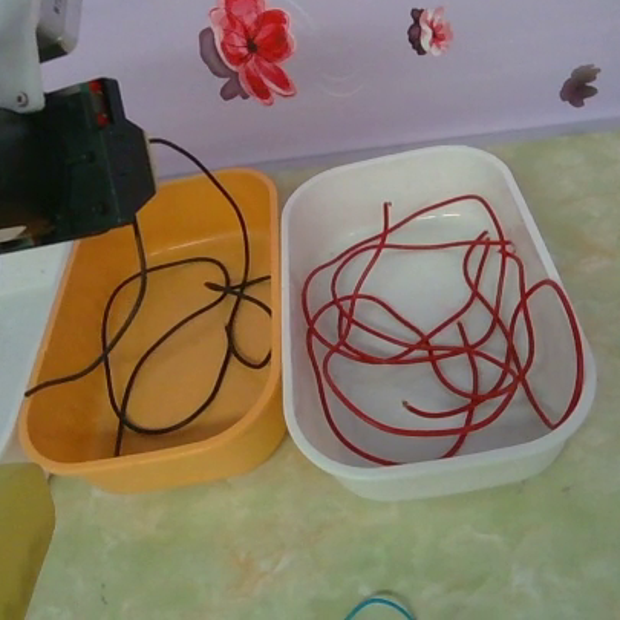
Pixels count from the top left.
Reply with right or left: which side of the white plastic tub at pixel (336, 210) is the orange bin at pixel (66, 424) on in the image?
left
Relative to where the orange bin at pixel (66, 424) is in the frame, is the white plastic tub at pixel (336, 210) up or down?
up
